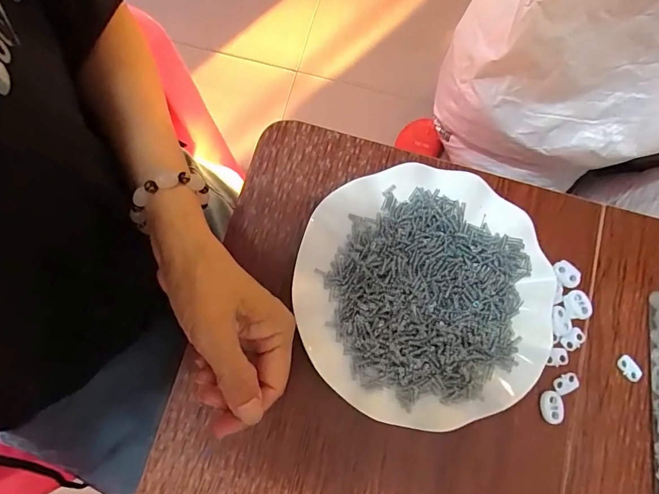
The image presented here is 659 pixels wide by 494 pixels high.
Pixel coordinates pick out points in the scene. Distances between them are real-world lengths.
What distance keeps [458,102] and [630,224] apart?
1.298ft

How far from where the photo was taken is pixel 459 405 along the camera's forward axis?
288 millimetres

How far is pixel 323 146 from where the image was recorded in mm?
352

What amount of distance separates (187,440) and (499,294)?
0.250 meters

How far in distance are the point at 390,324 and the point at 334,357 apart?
1.81 inches

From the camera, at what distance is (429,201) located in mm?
320

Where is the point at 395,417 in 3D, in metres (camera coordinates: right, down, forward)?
(0.045, 0.116, 0.286)

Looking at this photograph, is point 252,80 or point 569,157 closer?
point 569,157

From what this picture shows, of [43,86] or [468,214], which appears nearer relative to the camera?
[43,86]

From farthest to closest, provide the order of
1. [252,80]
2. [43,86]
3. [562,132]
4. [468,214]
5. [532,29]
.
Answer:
[252,80] → [562,132] → [532,29] → [468,214] → [43,86]

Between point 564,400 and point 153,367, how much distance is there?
39.8 cm

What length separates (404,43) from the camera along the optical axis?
2.938 feet

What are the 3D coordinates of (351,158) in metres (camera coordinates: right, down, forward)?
(0.018, -0.074, 0.349)

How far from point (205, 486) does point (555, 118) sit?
0.649 meters

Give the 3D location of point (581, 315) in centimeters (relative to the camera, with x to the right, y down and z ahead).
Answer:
(19.4, 5.3, 32.2)

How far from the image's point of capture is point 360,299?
309mm

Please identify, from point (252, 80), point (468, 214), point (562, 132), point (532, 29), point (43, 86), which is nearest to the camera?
point (43, 86)

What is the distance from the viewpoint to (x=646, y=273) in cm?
33.6

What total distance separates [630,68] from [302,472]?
63.8 cm

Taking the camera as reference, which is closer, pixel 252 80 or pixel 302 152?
pixel 302 152

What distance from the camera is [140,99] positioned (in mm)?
299

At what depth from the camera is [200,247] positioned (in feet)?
0.833

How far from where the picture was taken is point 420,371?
0.294 meters
